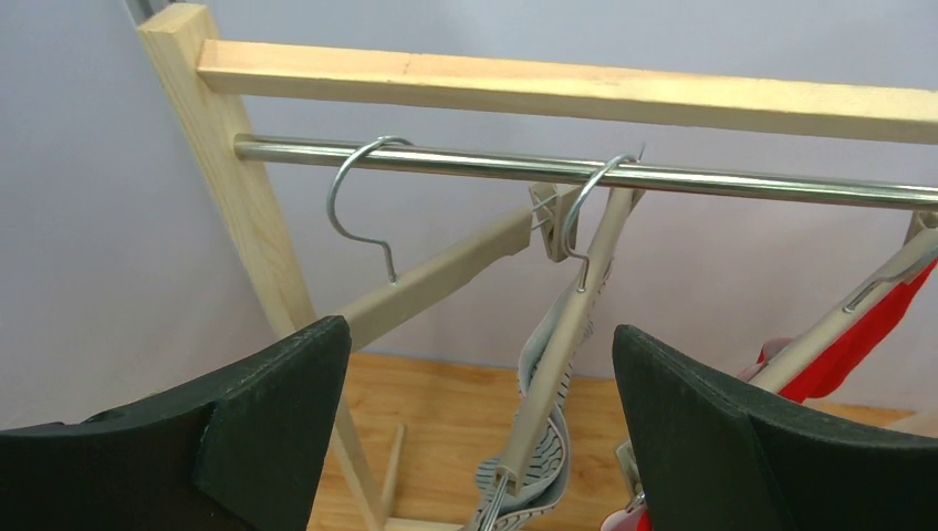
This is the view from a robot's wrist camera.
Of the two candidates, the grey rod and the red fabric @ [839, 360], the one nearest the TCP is the grey rod.
